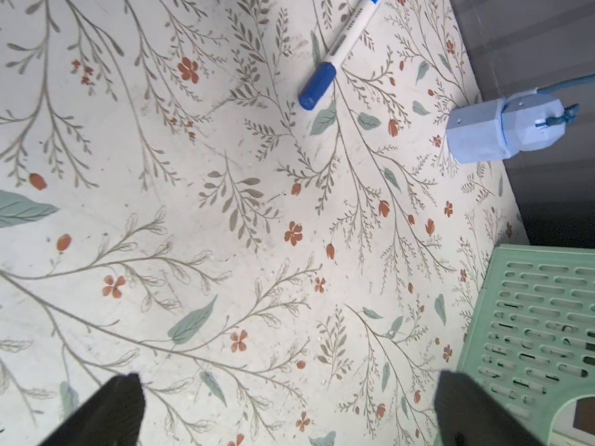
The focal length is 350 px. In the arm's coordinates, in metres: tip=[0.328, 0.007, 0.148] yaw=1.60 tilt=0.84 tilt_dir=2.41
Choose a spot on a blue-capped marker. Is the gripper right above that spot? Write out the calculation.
Blue-capped marker: pixel (367, 6)
Spot straight below the gripper: (142, 309)
Error right in the picture ~ 0.169 m
Error up in the picture ~ 0.219 m
Picture right, in the arm's axes = (cos(yaw), sin(yaw)) = (cos(1.60), sin(1.60)) = (-0.029, 1.000)
Picture up, in the arm's axes = (-sin(yaw), cos(yaw)) = (-1.000, -0.029)
Move = error right * picture right + error up * picture up = 0.169 * (-0.029, 1.000) + 0.219 * (-1.000, -0.029) = (-0.224, 0.163) m
Target = tip + move = (0.328, 0.007) + (-0.224, 0.163) = (0.104, 0.170) m
Length of the move = sqrt((-0.224)**2 + 0.163**2) = 0.277 m
Lined up (within 0.02 m)? 0.277 >= 0.02, so no
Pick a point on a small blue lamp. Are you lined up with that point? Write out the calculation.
Small blue lamp: pixel (493, 129)
Spot straight below the gripper: (142, 309)
Error right in the picture ~ 0.315 m
Error up in the picture ~ 0.134 m
Picture right, in the arm's axes = (cos(yaw), sin(yaw)) = (cos(1.60), sin(1.60)) = (-0.029, 1.000)
Picture up, in the arm's axes = (-sin(yaw), cos(yaw)) = (-1.000, -0.029)
Move = error right * picture right + error up * picture up = 0.315 * (-0.029, 1.000) + 0.134 * (-1.000, -0.029) = (-0.143, 0.311) m
Target = tip + move = (0.328, 0.007) + (-0.143, 0.311) = (0.185, 0.318) m
Length of the move = sqrt((-0.143)**2 + 0.311**2) = 0.342 m
Lined up (within 0.02 m)? 0.342 >= 0.02, so no
